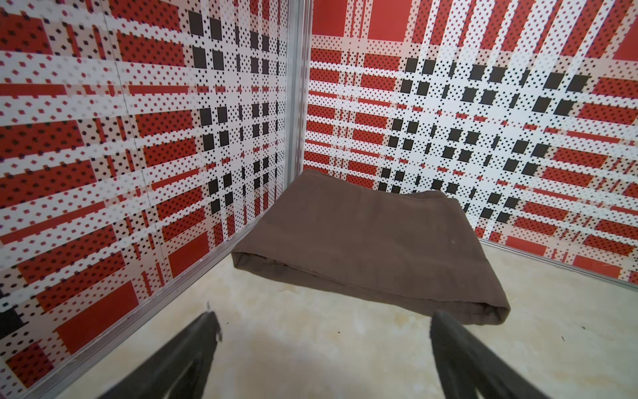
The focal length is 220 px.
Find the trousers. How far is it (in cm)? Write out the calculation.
Position in the image: (372, 248)
Endpoints: (264, 214), (491, 267)
Apparent size = √((491 − 264)² + (267 − 214)²) = 233 px
Physical size ≈ 33.0 cm
Depth = focal length × physical size / apparent size = 220 × 33.0 / 233 = 31.2 cm
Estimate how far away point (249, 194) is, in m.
0.457
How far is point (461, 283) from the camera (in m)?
0.270
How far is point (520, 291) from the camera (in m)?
0.330
